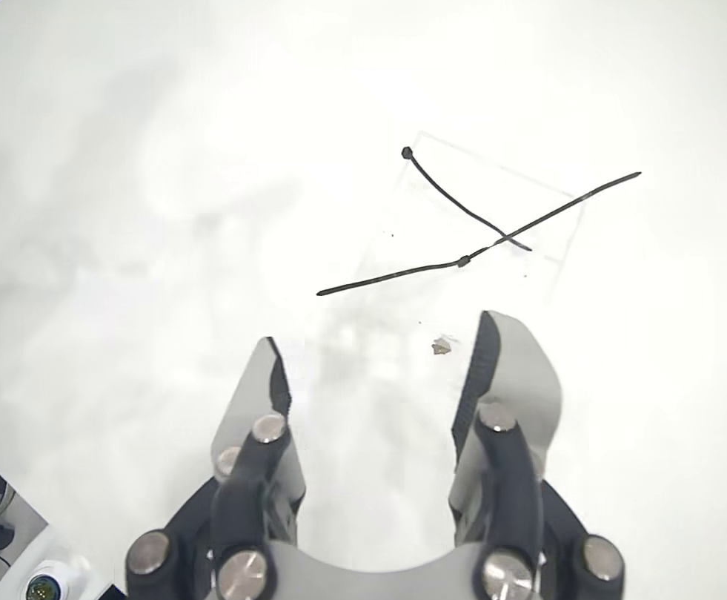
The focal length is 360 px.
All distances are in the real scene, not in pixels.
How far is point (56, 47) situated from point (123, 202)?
0.459 ft

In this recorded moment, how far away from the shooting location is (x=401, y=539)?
205 mm

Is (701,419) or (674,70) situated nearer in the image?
(701,419)

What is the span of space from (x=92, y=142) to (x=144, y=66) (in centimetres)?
6.3

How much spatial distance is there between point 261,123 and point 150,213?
92 mm

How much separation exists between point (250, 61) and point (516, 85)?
183 mm

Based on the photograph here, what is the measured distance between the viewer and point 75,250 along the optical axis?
235mm

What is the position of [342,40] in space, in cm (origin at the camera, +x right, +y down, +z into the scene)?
(-1.5, -17.8, 24.8)

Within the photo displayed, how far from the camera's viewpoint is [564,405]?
0.211 m

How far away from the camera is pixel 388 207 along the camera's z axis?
0.231 metres

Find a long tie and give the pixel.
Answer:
(463, 261)

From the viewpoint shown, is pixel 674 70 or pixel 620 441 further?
pixel 674 70

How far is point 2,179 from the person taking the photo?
244 millimetres

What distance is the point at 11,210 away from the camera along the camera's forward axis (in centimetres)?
24.1

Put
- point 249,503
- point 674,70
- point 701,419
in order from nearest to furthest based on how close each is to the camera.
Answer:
point 249,503
point 701,419
point 674,70

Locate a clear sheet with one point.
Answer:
(510, 196)

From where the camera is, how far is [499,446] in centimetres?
7.6

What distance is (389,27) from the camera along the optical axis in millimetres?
248

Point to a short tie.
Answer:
(457, 205)

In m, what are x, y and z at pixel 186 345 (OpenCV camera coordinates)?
(-0.109, 0.030, 0.225)

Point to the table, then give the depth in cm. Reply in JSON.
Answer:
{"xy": [147, 150], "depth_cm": 24.2}
